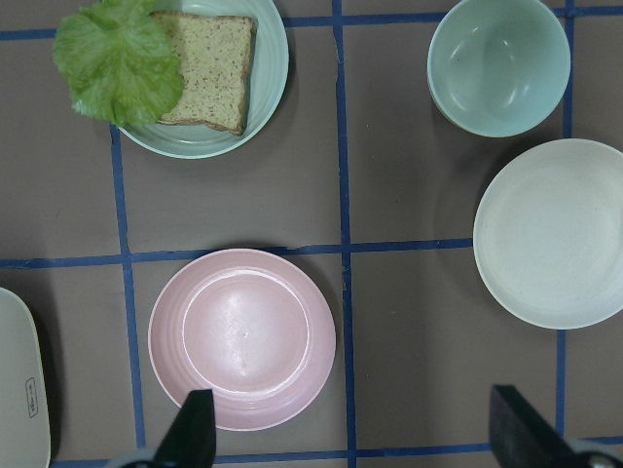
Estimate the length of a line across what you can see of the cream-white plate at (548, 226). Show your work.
Real size: about 19.6 cm
Opposite edges: (548, 143), (548, 327)
Apparent size = 327 - 143 = 184 px
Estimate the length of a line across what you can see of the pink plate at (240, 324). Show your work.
Real size: about 20.5 cm
Opposite edges: (159, 295), (325, 381)
Apparent size = sqrt((325 - 159)^2 + (381 - 295)^2) = 187 px
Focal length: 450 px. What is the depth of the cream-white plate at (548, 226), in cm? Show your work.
Distance = focal length * real size / apparent size = 450 * 19.6 / 184 = 47.9 cm
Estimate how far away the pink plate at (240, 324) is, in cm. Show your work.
Distance = focal length * real size / apparent size = 450 * 20.5 / 187 = 49.3 cm
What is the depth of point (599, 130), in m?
0.489
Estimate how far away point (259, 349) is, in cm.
51.1
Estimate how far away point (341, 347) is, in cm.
51.4
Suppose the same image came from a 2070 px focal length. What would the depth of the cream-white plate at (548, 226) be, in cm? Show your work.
Distance = focal length * real size / apparent size = 2070 * 19.6 / 184 = 220.5 cm
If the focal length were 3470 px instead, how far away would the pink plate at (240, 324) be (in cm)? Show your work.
Distance = focal length * real size / apparent size = 3470 * 20.5 / 187 = 380.4 cm
